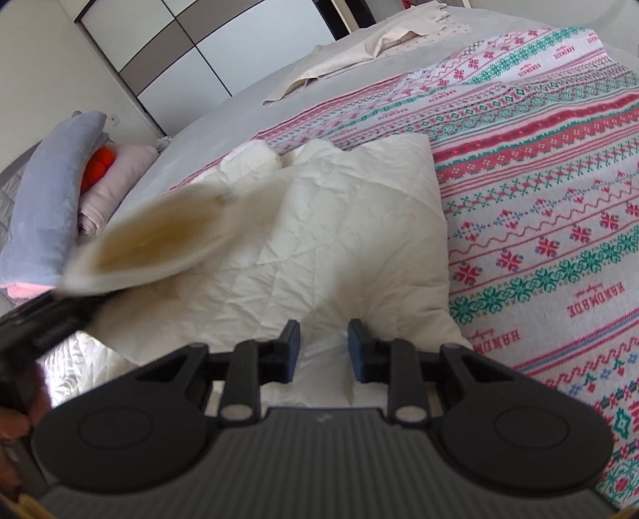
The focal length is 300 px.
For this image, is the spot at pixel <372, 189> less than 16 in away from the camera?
yes
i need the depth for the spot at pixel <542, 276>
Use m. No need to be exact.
about 0.13 m
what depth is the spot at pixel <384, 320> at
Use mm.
about 128 mm
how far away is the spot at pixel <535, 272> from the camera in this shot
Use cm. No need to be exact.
about 14 cm
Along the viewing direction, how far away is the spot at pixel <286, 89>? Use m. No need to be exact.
about 0.66 m
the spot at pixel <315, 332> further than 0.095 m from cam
yes
